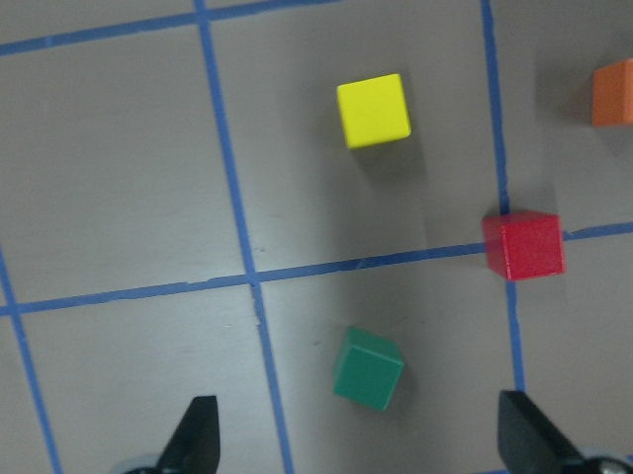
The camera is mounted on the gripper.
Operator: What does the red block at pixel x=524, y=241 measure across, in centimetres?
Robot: About 6.3cm
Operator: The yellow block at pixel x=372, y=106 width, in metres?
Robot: About 0.051m
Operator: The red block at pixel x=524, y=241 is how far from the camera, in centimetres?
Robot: About 37.7cm
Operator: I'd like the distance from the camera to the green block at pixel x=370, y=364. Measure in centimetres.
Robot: About 39.4cm
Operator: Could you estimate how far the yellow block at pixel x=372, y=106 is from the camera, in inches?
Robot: About 14.2in
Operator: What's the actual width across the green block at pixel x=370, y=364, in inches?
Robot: About 2.1in
